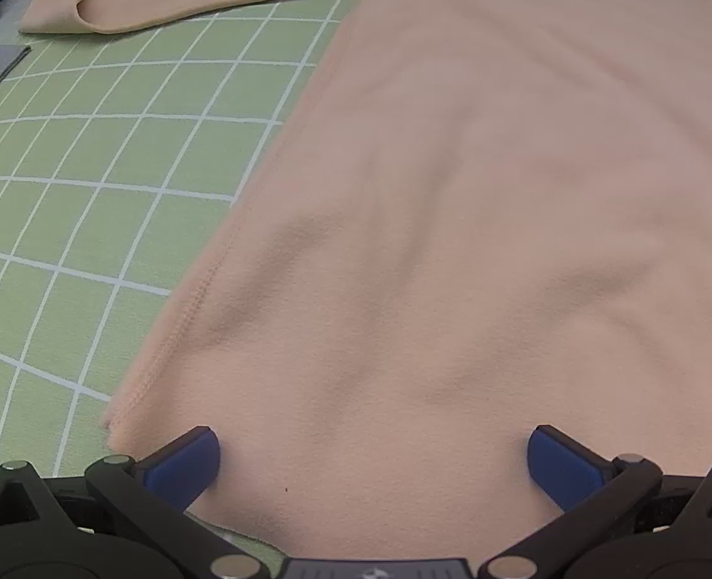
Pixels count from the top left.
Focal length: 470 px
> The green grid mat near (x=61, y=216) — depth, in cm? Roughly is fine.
Approximately 20 cm.
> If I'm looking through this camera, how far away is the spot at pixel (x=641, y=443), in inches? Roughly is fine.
Approximately 5 in.
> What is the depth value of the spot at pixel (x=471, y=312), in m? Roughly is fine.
Approximately 0.16 m.
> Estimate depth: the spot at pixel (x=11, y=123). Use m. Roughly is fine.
Approximately 0.23 m.
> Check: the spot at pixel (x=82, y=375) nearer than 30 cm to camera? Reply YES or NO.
YES.
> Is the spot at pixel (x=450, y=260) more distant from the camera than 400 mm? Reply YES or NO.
NO.
